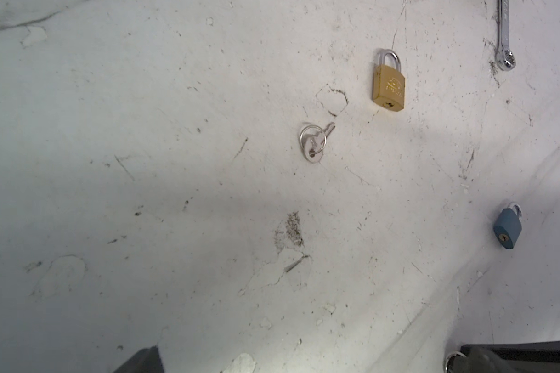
From the middle of the image, which direction, left or right, should a sideways sweep go so that it meets the blue padlock @ (507, 226) on its way to the border?
Answer: Right
If the image were flipped so that up becomes down, which side of the blue padlock @ (507, 226) would the brass padlock @ (388, 88) be on, right or left?
Answer: Left
Relative to the brass padlock @ (388, 88), is a rightward gripper move in the camera view a move away from or toward it?
Answer: Toward
Which of the blue padlock @ (507, 226) or the brass padlock @ (388, 88) survives longer if the picture is cropped upward from its bottom?
Answer: The brass padlock
